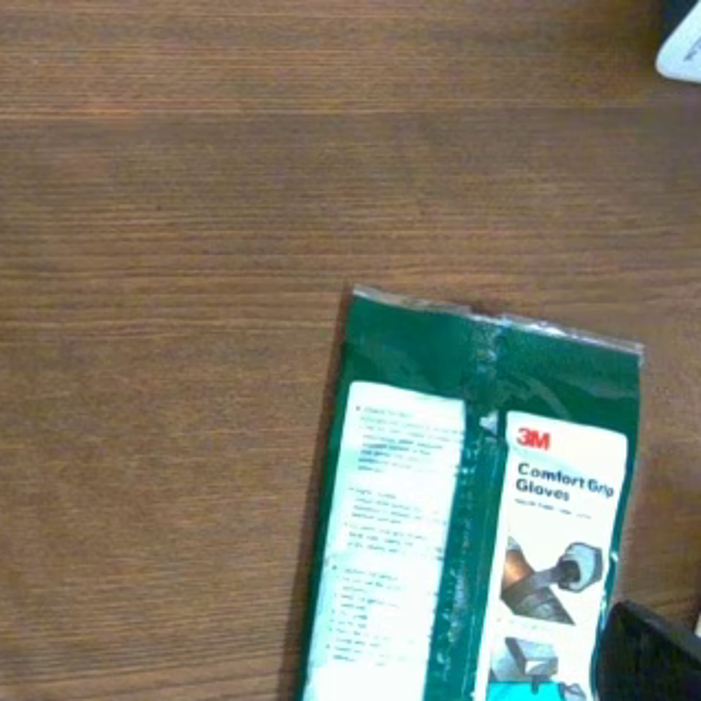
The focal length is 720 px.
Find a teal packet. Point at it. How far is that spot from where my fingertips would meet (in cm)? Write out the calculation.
Where the fingertips would meet: at (243, 649), depth: about 9.5 cm
Teal packet: at (484, 420), depth: about 31.5 cm
Forward = object depth - fingertip depth = 31.5 - 9.5 = 22.0 cm
Right of the fingertips: about 10.4 cm
Down from the fingertips: about -2.3 cm
Total distance = sqrt(forward^2 + right^2 + down^2) = sqrt(22.0^2 + 10.4^2 + (-2.3)^2) = 24.4 cm
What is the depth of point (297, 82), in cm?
34.5
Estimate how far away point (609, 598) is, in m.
0.313
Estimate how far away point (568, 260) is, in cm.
34.4
